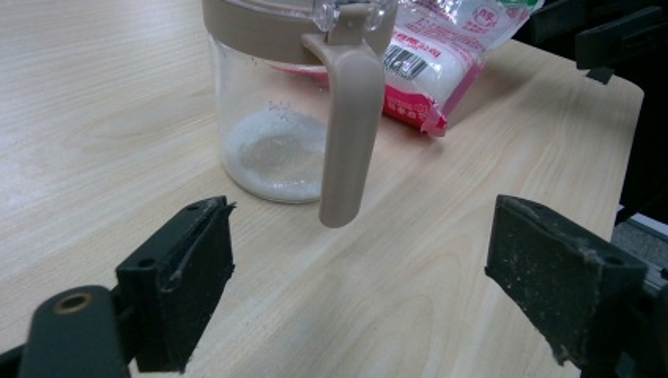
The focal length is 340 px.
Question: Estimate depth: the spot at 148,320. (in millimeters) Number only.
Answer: 64

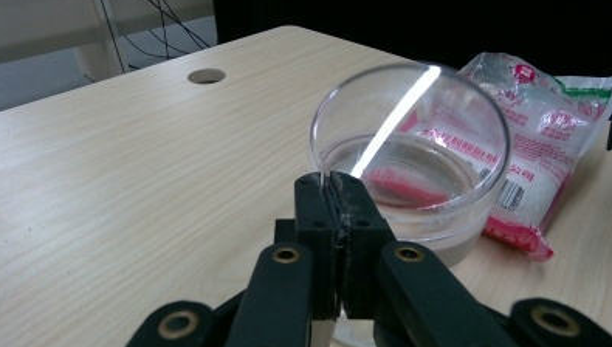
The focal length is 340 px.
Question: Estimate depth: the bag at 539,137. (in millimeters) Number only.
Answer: 269

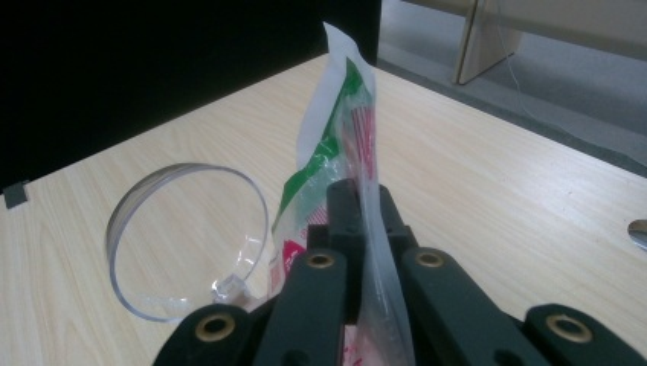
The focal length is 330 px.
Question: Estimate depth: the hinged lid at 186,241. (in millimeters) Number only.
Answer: 341

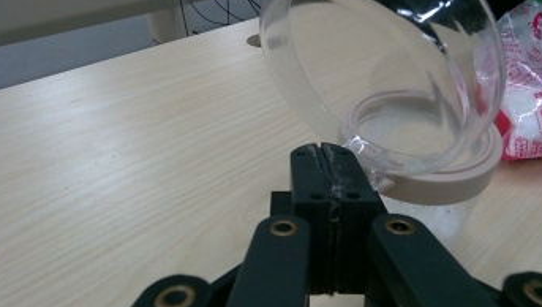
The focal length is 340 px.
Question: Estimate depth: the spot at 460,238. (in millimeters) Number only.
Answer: 224

